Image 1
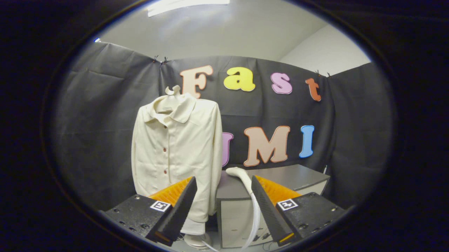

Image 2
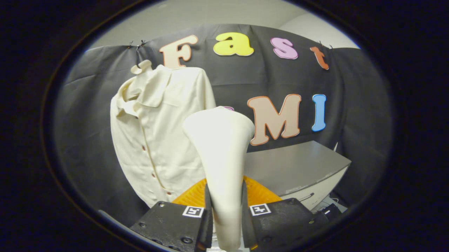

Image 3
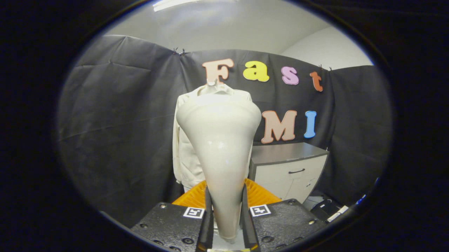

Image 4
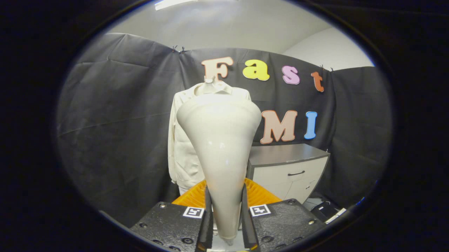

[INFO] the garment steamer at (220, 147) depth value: 0.109 m
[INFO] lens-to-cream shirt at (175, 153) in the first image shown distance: 0.377 m
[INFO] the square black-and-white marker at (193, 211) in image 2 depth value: 0.060 m
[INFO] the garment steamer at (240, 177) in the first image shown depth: 0.467 m
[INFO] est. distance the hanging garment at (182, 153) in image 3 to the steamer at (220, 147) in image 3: 0.513 m
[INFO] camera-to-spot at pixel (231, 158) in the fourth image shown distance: 0.108 m
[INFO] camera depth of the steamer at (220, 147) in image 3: 0.109 m
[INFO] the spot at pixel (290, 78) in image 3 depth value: 0.849 m
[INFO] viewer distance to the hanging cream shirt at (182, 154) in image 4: 0.526 m
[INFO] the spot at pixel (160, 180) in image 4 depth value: 0.601 m
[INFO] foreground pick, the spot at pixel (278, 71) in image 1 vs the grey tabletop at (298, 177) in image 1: the grey tabletop at (298, 177) in image 1
